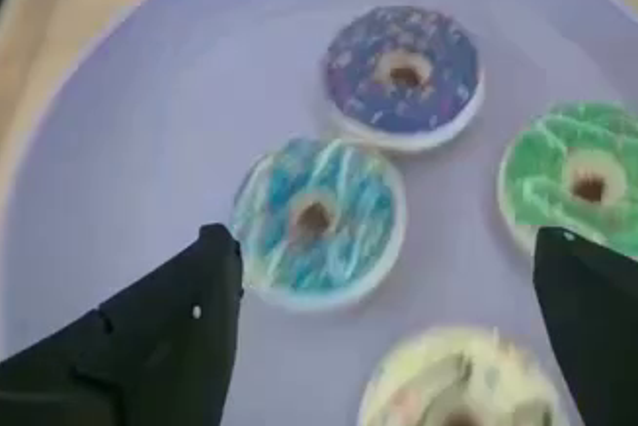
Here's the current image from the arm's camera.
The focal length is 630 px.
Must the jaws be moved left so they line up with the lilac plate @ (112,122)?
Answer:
yes
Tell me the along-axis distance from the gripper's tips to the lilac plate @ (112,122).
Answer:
Still 8.1 centimeters.
